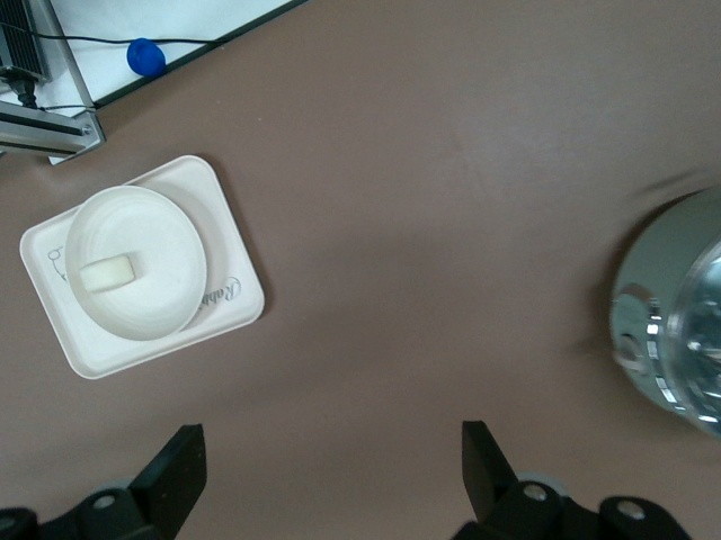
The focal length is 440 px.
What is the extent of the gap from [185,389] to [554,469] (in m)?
0.482

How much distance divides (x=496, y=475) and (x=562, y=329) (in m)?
0.424

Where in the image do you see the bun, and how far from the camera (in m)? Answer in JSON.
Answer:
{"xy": [109, 271], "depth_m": 0.567}

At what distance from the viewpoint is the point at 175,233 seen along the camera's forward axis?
1.811 ft

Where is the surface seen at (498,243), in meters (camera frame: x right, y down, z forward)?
(0.152, -0.032, 0.490)

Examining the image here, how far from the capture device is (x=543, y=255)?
0.484 metres

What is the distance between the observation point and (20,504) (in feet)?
2.197

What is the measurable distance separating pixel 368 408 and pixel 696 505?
39.2cm

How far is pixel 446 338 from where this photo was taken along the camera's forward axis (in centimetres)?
51.7

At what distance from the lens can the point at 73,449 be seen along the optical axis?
637 mm

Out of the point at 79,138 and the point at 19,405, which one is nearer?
the point at 79,138

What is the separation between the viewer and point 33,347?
62.0 centimetres

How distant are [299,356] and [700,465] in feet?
1.579

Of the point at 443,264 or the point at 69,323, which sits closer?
the point at 443,264

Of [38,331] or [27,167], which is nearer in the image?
[27,167]

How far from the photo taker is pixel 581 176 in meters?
0.465

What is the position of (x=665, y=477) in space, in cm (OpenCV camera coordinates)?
(34.9, 23.9, 50.0)

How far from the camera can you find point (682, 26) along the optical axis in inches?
16.86
